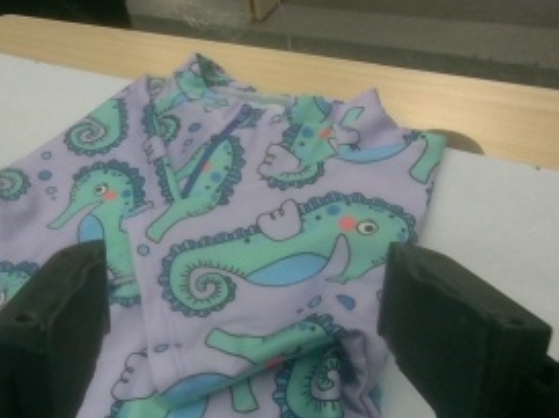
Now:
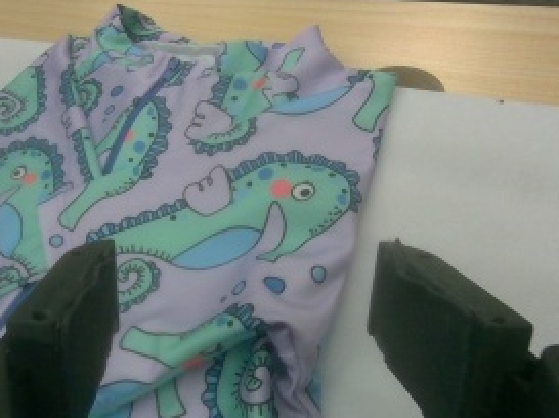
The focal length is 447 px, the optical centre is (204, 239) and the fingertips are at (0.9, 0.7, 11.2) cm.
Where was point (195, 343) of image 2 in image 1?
[277, 344]
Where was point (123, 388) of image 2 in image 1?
[209, 379]
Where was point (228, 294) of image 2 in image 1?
[304, 306]
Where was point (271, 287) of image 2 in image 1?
[343, 304]
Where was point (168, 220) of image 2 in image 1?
[243, 242]
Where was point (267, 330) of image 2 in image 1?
[342, 338]
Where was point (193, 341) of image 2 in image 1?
[275, 342]
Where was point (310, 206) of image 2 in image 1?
[373, 240]
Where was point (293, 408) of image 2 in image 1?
[356, 410]
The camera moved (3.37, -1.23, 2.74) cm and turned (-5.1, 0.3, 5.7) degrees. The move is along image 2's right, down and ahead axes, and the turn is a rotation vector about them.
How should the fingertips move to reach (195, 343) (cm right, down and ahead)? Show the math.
Match in image 1: (277, 344)
Lens distortion: small
With the camera's turn undone = (277, 344) rotated by (5.1, -0.3, -5.7) degrees = (281, 295)
Parallax in x = 281 - 195 = 86 px
Pixels from centre = 281 - 204 = 77 px
Depth = (focal length · move right - pixels from centre · move ahead) / parallax = (447 · 3.37 - 77 · 2.74) / 86 = (1506.39 - 210.98) / 86 = 1295.41 / 86 = 15.1 cm
Right of the camera = (x - centre x) · depth / focal length = (195 - 204) · 15.1 / 447 = -0.3 cm
Down from the camera = (y - centre y) · depth / focal length = (343 - 239) · 15.1 / 447 = 3.5 cm
Offset = (right, down, depth) - fingertips = (-0.3, 3.5, 15.1) - (0.9, 0.7, 11.2) = (-1.2, 2.8, 3.9) cm
Would closing now pinch that exact spot? no
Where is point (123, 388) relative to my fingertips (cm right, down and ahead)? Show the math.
Match in image 1: (209, 379)
Lens distortion: small
With the camera's turn undone = (209, 379) rotated by (5.1, -0.3, -5.7) degrees = (218, 335)
Parallax in x = 218 - 123 = 95 px
Pixels from centre = 218 - 204 = 14 px
Depth = (focal length · move right - pixels from centre · move ahead) / parallax = (447 · 3.37 - 14 · 2.74) / 95 = (1506.39 - 38.36) / 95 = 1468.03 / 95 = 15.5 cm
Right of the camera = (x - centre x) · depth / focal length = (123 - 204) · 15.5 / 447 = -2.8 cm
Down from the camera = (y - centre y) · depth / focal length = (388 - 239) · 15.5 / 447 = 5.2 cm
Offset = (right, down, depth) - fingertips = (-2.8, 5.2, 15.5) - (0.9, 0.7, 11.2) = (-3.7, 4.5, 4.3) cm
Would closing now pinch that exact spot? no
